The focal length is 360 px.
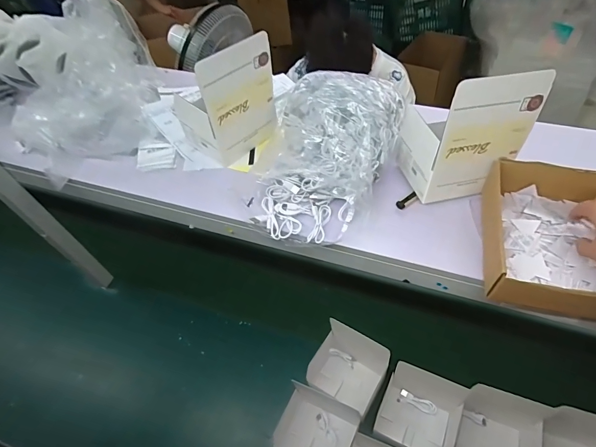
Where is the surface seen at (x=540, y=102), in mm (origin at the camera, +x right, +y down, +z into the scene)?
(326, -162, 458)

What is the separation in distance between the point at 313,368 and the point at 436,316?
31.2cm

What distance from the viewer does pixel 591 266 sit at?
44.7cm

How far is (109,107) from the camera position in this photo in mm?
735

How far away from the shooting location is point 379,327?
862 mm

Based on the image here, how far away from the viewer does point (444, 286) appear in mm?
530

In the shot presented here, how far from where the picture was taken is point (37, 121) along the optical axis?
0.71 metres

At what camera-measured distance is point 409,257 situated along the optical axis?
576mm

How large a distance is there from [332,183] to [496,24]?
204.5 cm

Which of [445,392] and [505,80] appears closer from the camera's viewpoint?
[505,80]

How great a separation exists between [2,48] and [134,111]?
449mm

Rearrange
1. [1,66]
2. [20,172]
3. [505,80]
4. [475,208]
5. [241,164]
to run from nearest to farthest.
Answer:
[505,80] < [475,208] < [241,164] < [20,172] < [1,66]

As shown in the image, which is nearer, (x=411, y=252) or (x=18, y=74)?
(x=411, y=252)

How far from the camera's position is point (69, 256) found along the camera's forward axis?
105.6 cm

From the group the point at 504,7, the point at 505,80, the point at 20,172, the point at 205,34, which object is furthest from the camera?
the point at 504,7

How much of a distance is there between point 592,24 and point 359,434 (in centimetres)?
252.2

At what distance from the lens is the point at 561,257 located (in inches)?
18.01

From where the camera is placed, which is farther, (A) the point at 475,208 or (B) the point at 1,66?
(B) the point at 1,66

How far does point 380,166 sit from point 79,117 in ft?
1.89

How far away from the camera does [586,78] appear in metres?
1.91

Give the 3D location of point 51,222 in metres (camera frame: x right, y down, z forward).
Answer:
(-0.612, -0.001, 0.953)

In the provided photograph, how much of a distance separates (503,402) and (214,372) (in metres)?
0.72

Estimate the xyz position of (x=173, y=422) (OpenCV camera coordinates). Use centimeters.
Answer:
(-33.0, 53.5, 97.9)
